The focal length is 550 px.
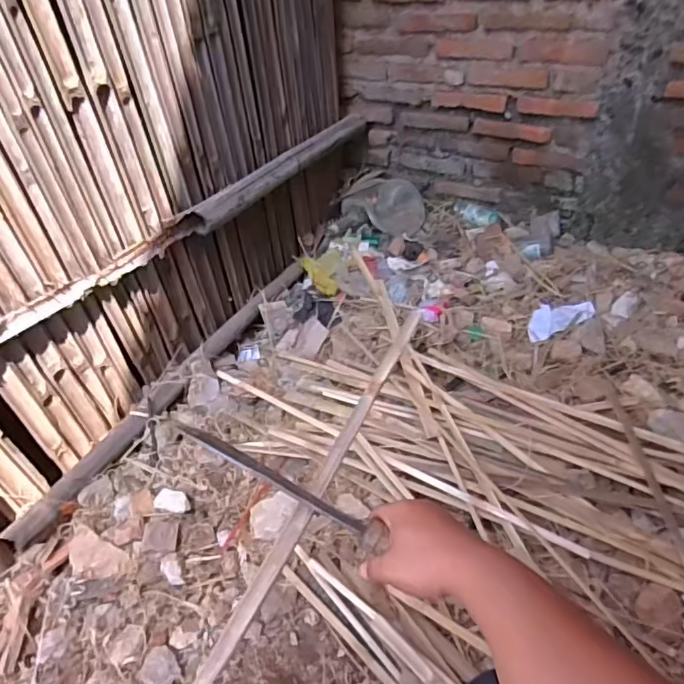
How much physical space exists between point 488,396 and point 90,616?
32.07 inches

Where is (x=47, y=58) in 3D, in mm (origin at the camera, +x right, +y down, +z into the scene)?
(-463, -446, 860)

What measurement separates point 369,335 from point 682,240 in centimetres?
89.3

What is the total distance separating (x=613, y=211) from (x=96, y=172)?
1.27 meters

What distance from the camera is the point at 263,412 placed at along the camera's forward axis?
1.19 m

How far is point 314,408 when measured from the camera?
3.764ft

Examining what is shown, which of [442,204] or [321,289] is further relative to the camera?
[442,204]

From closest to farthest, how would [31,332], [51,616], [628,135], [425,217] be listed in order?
[51,616] < [31,332] < [628,135] < [425,217]

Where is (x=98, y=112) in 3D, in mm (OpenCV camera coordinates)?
(-423, -399, 950)

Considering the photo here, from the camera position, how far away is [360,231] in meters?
1.64

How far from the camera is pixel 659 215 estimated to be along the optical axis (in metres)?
1.45

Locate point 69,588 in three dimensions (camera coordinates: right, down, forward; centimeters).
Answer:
(-43.1, 39.0, 86.6)

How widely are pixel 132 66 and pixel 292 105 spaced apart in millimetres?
508

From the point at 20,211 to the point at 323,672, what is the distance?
2.802ft

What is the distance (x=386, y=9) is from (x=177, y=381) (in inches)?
45.76

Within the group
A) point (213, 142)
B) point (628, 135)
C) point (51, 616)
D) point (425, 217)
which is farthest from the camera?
point (425, 217)

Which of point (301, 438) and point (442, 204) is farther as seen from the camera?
point (442, 204)

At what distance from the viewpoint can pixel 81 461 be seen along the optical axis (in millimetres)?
1033

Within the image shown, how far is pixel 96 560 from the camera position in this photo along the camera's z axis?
2.909ft

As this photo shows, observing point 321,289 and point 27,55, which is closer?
point 27,55

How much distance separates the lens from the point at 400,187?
5.486 ft

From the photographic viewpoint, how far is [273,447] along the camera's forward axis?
1080mm

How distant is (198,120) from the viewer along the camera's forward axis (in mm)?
1147
